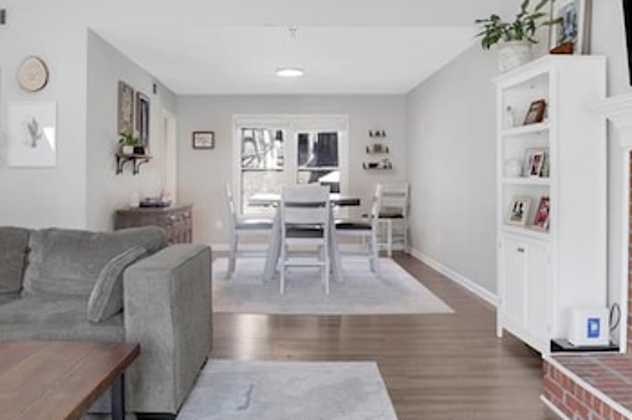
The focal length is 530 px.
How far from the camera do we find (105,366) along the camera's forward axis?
188 cm

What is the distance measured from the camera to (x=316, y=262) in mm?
4956

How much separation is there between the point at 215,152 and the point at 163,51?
9.48 ft

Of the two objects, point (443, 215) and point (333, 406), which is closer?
point (333, 406)

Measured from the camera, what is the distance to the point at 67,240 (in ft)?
9.77

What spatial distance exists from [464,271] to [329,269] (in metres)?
1.33

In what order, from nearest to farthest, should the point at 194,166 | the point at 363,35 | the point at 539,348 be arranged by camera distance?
the point at 539,348
the point at 363,35
the point at 194,166

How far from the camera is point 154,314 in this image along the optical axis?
2.33 meters

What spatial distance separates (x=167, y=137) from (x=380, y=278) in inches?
145

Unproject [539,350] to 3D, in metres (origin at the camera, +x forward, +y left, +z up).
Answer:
(3.11, -1.25, -0.79)

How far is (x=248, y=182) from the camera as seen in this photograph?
8.10 metres

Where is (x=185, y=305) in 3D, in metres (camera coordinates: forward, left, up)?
(2.51, 0.62, -0.45)

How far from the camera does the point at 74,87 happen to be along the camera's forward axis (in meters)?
4.15

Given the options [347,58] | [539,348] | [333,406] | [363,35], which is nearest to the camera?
[333,406]

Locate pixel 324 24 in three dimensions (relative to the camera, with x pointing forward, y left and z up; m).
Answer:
(4.29, -0.06, 1.53)

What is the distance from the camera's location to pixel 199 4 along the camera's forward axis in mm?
4185

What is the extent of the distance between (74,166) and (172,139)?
3.46m

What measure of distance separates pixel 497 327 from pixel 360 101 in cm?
487

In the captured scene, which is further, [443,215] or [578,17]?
[443,215]

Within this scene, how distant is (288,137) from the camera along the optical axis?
8057mm

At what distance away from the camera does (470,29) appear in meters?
4.41

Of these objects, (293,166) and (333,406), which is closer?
(333,406)

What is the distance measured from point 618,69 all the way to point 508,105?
0.85 m
